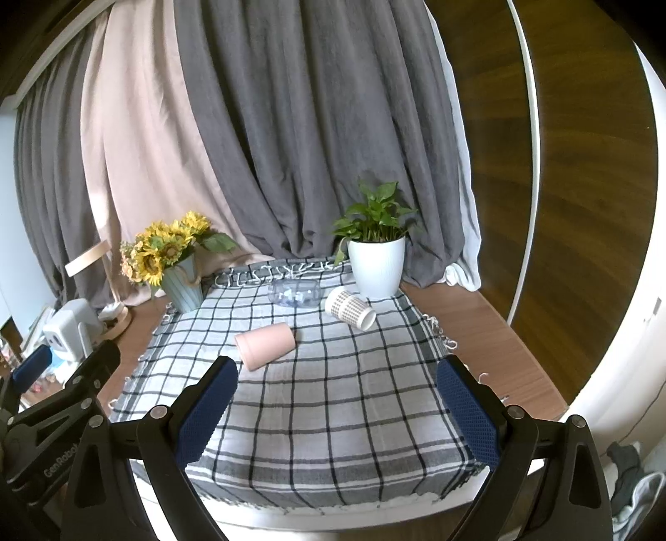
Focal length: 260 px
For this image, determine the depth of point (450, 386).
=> 9.1 centimetres
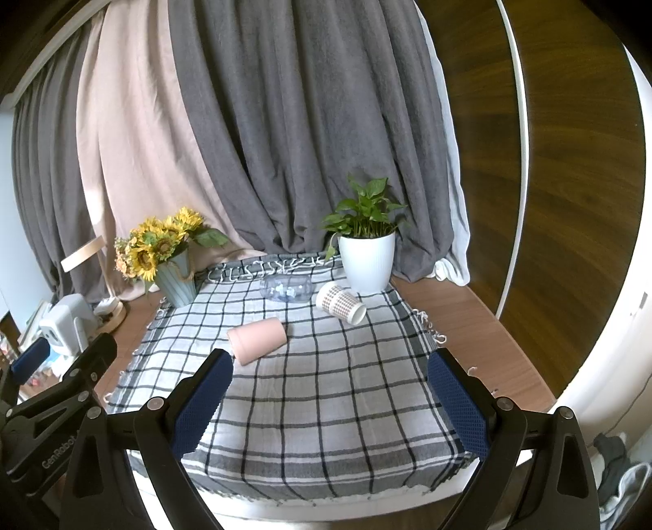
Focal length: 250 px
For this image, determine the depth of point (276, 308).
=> 60.1 centimetres
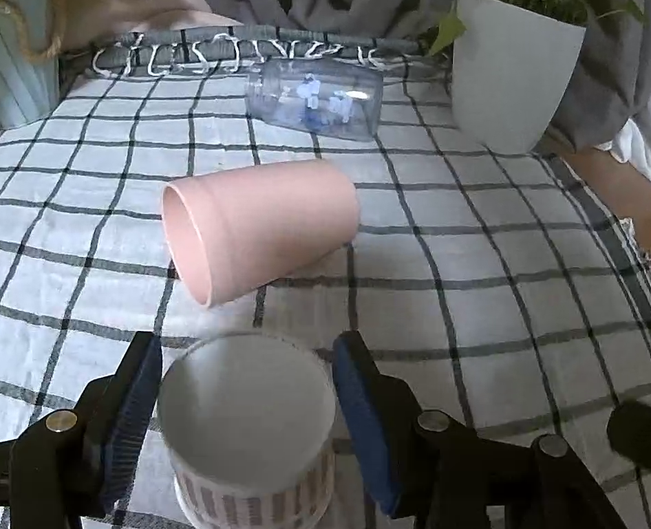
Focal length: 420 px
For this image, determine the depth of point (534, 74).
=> 33.2 centimetres
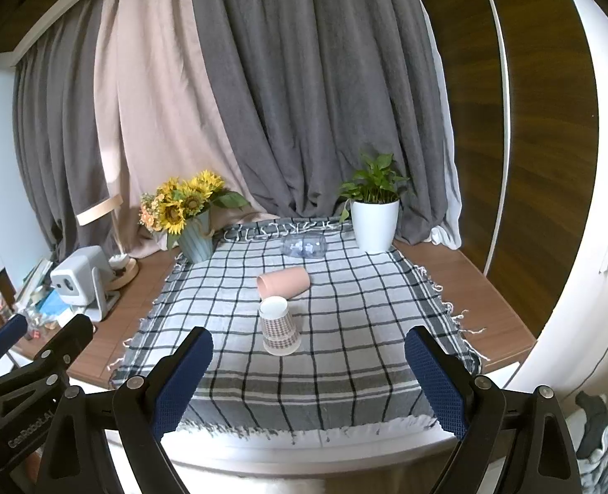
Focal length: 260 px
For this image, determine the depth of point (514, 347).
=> 34.3 centimetres
